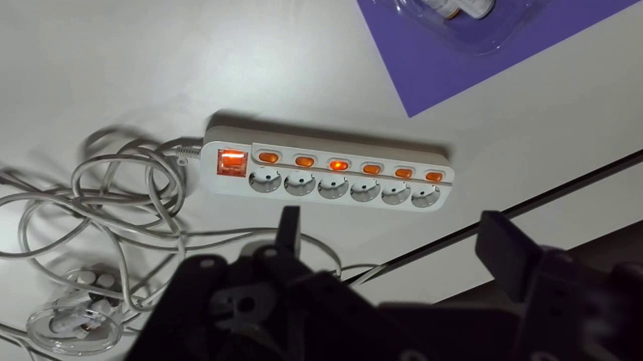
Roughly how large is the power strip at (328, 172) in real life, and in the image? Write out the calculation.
Physical size ≈ 31.2 cm
Opposite edges: (200, 156), (450, 188)
Size in the image = √((450 - 200)² + (188 - 156)²) = 252 px
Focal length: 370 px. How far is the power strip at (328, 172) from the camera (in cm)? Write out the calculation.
Distance = focal length × physical size / size in the image = 370 × 31.2 / 252 = 45.8 cm
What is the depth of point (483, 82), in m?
0.438
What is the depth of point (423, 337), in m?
0.080
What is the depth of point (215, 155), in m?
0.410
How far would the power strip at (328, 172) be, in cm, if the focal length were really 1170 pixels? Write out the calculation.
Distance = focal length × physical size / size in the image = 1170 × 31.2 / 252 = 144.9 cm
